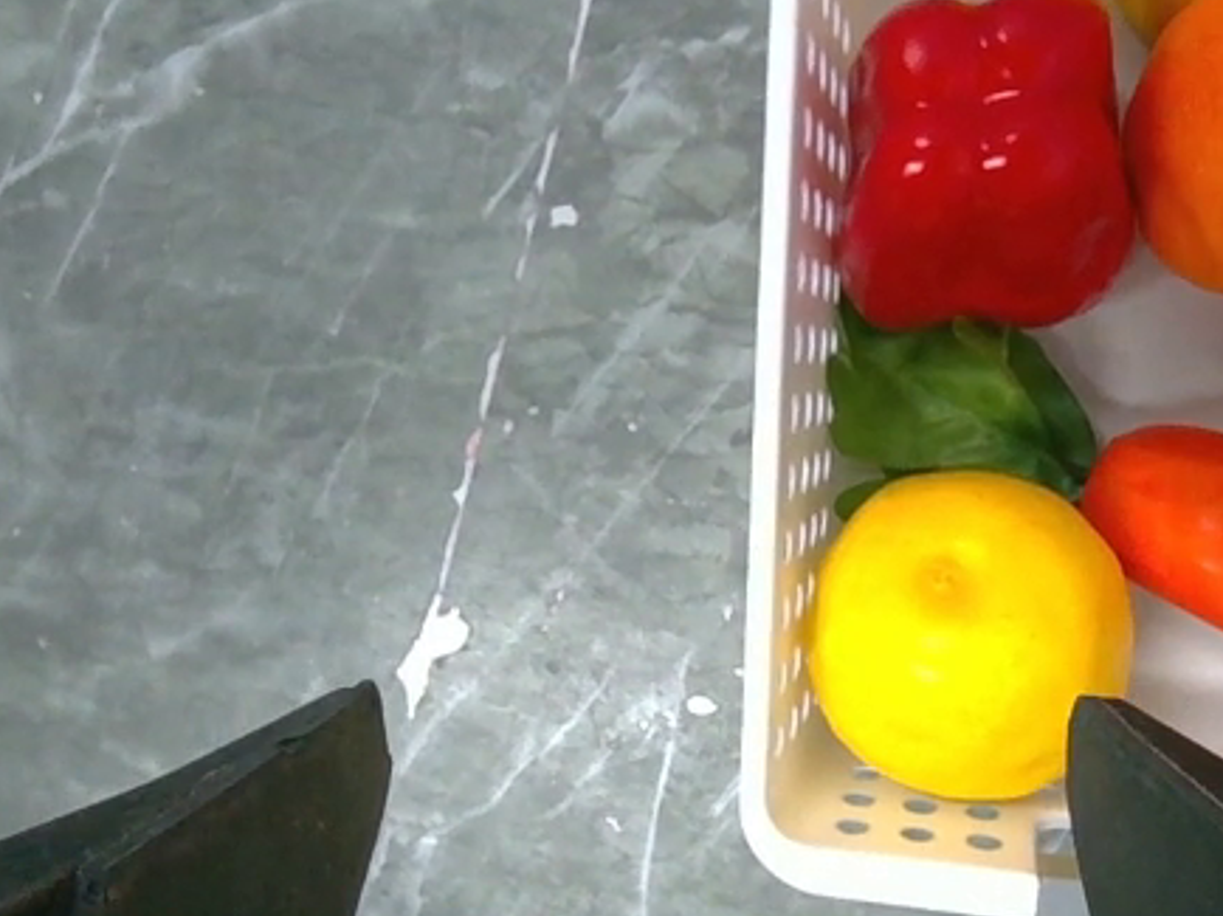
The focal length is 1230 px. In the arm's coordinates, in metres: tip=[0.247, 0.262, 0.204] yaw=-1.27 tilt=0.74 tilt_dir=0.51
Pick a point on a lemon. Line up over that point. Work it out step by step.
Lemon: pixel (965, 632)
Spot straight below the gripper: (859, 568)
Offset right in the image: about 0.024 m
Offset up in the image: about -0.012 m
Image right, in the arm's axes = (cos(yaw), sin(yaw)) = (cos(-1.27), sin(-1.27)) = (0.296, -0.955)
Image up, in the arm's axes = (-sin(yaw), cos(yaw)) = (0.955, 0.296)
Move = offset right * image right + offset up * image up = 0.024 * (0.296, -0.955) + (-0.012) * (0.955, 0.296) = (-0.004, -0.026) m
Target = tip + move = (0.247, 0.262) + (-0.004, -0.026) = (0.243, 0.236) m
Distance to move = sqrt((-0.004)^2 + (-0.026)^2) = 0.026 m
Lined up before the move (within 0.02 m)? 0.026 >= 0.02, so no
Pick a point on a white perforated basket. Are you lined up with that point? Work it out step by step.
White perforated basket: pixel (787, 458)
Spot straight below the gripper: (859, 568)
Offset right in the image: about -0.016 m
Offset up in the image: about 0.024 m
Image right, in the arm's axes = (cos(yaw), sin(yaw)) = (cos(-1.27), sin(-1.27)) = (0.296, -0.955)
Image up, in the arm's axes = (-sin(yaw), cos(yaw)) = (0.955, 0.296)
Move = offset right * image right + offset up * image up = -0.016 * (0.296, -0.955) + 0.024 * (0.955, 0.296) = (0.018, 0.022) m
Target = tip + move = (0.247, 0.262) + (0.018, 0.022) = (0.265, 0.284) m
Distance to move = sqrt(0.018^2 + 0.022^2) = 0.028 m
Lined up (within 0.02 m)? 0.028 >= 0.02, so no
